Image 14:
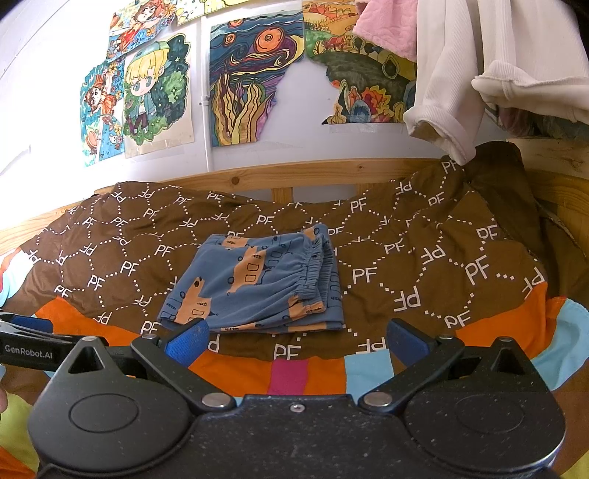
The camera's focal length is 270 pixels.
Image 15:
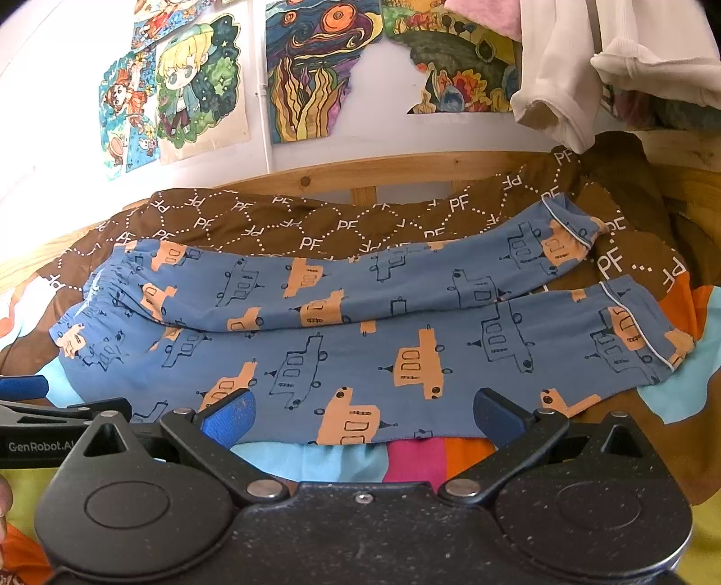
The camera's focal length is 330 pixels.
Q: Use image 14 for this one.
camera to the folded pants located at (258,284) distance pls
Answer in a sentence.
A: The camera depth at the folded pants located at (258,284) is 35.0 centimetres.
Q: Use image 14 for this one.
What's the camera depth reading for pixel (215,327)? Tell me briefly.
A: Judging by eye, pixel (215,327) is 30.7 centimetres from the camera.
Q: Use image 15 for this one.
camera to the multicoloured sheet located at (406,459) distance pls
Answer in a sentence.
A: The range from the camera to the multicoloured sheet located at (406,459) is 19.2 centimetres.
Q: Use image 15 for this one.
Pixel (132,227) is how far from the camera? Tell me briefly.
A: Along the camera's viewing axis, pixel (132,227) is 45.1 centimetres out.
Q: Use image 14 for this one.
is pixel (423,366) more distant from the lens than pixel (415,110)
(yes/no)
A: no
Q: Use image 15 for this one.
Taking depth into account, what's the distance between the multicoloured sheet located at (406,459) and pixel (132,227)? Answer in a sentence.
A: The multicoloured sheet located at (406,459) and pixel (132,227) sit about 53.6 centimetres from each other.
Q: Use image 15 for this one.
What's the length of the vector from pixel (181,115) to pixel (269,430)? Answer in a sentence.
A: Taking depth into account, pixel (181,115) and pixel (269,430) are 77.5 centimetres apart.
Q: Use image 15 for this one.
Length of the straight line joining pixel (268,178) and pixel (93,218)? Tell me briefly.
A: The straight-line distance between pixel (268,178) and pixel (93,218) is 66.8 centimetres.
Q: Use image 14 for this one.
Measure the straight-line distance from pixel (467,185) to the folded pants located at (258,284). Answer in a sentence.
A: The Euclidean distance from pixel (467,185) to the folded pants located at (258,284) measures 37.2 centimetres.
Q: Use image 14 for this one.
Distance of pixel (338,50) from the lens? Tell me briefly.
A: Pixel (338,50) sits 52.6 centimetres from the camera.
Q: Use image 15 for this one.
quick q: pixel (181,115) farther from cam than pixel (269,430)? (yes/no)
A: yes
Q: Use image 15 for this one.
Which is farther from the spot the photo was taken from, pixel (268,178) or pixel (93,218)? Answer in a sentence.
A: Comparing pixel (268,178) with pixel (93,218), the object at greater depth is pixel (93,218).
